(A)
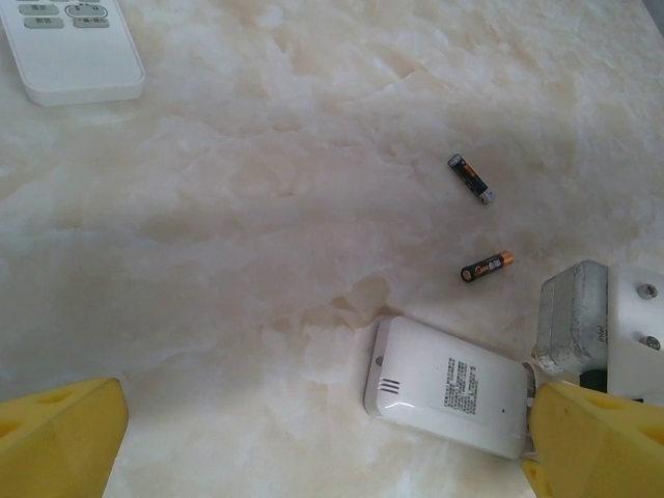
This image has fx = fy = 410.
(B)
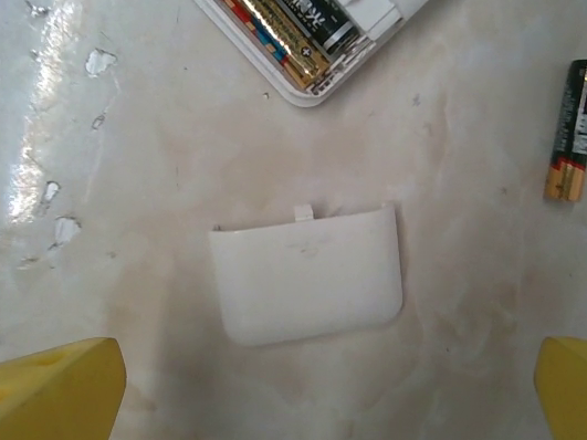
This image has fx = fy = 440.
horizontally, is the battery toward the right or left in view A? right
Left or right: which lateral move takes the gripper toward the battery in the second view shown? right
